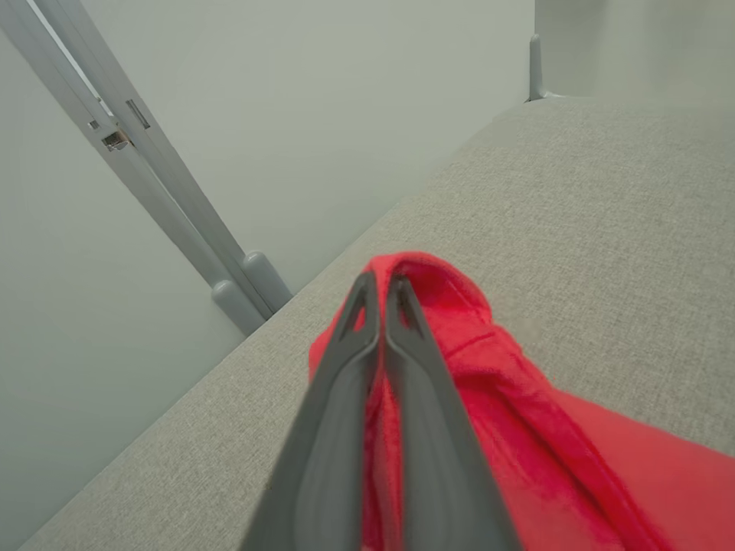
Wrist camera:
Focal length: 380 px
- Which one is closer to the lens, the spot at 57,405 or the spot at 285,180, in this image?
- the spot at 57,405
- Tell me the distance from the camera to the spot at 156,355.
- 0.512 metres
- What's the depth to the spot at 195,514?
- 0.201 metres
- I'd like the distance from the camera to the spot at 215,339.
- 0.572 metres
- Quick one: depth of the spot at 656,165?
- 0.297 metres
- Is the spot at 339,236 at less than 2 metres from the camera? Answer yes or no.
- yes
